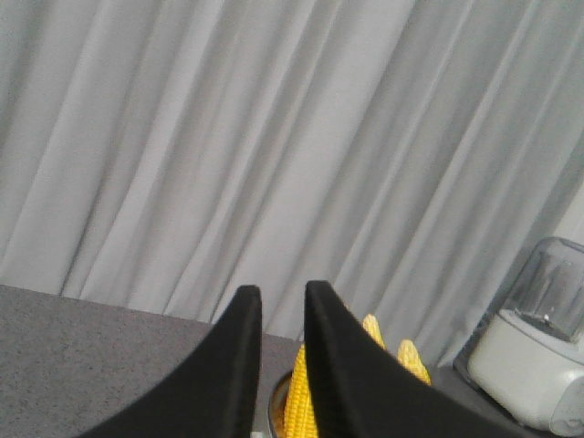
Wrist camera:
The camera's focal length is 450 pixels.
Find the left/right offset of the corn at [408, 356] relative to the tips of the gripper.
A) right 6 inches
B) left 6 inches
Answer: A) right 6 inches
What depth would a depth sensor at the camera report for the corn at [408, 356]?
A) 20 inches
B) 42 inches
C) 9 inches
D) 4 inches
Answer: A) 20 inches
